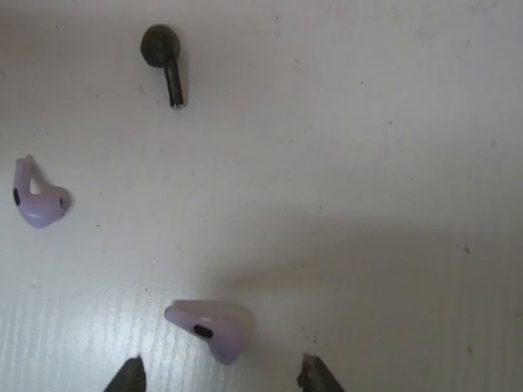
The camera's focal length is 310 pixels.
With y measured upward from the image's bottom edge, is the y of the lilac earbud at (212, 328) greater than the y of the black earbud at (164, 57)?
no

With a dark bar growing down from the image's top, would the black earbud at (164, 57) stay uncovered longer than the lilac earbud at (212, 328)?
no

